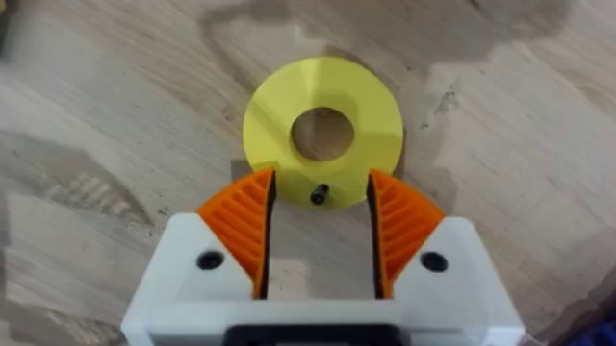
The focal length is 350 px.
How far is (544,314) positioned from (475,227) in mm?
94

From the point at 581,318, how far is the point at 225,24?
0.317 m

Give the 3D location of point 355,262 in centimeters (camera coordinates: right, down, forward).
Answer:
(3.1, 6.7, 24.6)

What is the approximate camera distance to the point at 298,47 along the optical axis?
198 mm

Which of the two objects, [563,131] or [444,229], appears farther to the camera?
[563,131]

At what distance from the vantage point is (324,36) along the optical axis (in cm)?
19.6

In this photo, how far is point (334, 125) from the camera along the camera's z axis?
0.211 meters

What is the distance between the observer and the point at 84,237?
0.806 feet

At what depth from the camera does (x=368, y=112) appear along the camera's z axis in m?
0.194

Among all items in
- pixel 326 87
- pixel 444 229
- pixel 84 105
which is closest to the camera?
pixel 444 229

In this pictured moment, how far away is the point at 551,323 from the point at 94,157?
0.340 m

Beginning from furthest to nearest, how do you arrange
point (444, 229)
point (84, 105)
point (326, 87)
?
point (84, 105)
point (326, 87)
point (444, 229)

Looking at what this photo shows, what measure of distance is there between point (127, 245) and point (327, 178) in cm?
15.1

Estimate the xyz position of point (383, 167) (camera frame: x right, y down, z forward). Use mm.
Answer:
(43, 0, 212)

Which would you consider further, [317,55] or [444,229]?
[317,55]

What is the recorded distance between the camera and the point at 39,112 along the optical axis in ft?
0.706

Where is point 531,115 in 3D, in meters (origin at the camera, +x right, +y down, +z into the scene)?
(0.130, -0.031, 0.208)

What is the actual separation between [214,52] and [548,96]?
194 millimetres

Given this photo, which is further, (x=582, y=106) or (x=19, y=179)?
(x=19, y=179)

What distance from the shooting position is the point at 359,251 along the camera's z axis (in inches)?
9.56

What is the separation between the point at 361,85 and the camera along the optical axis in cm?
18.9

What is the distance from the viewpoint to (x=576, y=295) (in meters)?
0.250

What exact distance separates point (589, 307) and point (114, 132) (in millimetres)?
347
